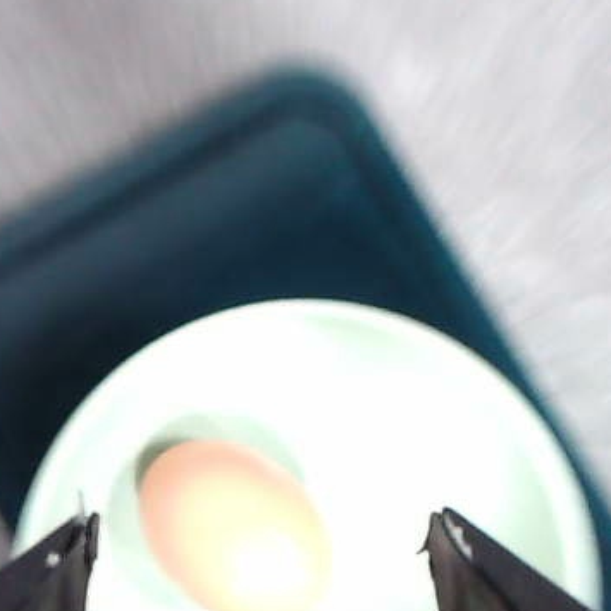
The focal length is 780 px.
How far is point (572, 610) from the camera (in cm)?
9.5
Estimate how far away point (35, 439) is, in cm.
24.7
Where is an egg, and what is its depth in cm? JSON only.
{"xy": [236, 532], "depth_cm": 23.7}
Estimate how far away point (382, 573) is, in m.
0.239
